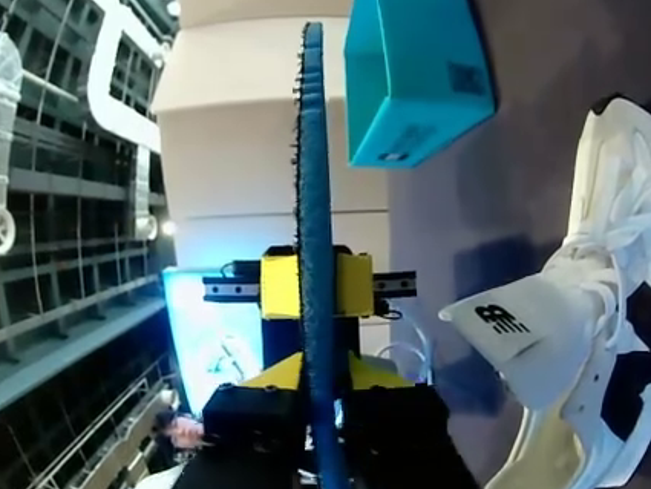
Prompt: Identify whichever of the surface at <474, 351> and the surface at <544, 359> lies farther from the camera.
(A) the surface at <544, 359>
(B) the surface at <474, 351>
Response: B

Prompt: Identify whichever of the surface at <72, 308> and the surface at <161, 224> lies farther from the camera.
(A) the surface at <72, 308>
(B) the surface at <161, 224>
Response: B

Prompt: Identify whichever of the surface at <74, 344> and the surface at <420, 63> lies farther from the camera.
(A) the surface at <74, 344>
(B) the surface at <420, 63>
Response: A

